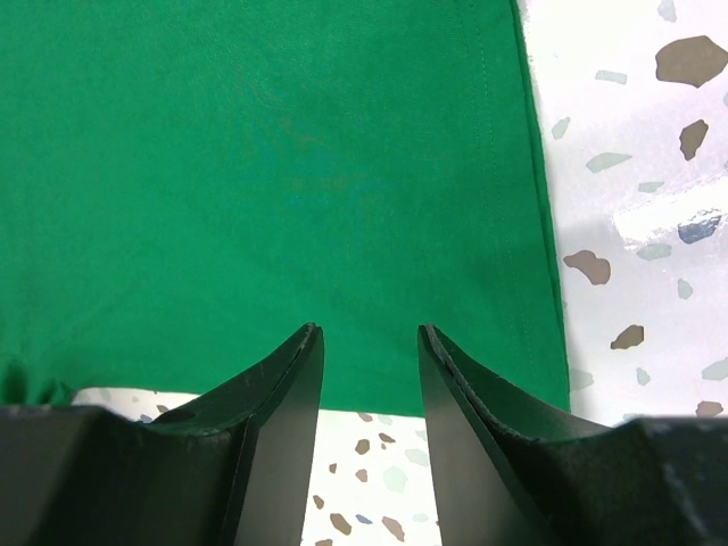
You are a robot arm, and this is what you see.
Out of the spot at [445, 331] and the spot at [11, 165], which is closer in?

spot at [445, 331]

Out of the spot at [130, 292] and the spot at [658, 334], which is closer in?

spot at [658, 334]

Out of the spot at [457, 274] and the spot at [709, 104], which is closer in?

spot at [709, 104]

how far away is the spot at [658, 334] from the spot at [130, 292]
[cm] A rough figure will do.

31

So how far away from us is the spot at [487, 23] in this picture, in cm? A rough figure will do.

17

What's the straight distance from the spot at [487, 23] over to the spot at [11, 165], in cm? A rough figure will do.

32

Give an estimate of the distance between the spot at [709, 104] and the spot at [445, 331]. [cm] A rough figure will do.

14

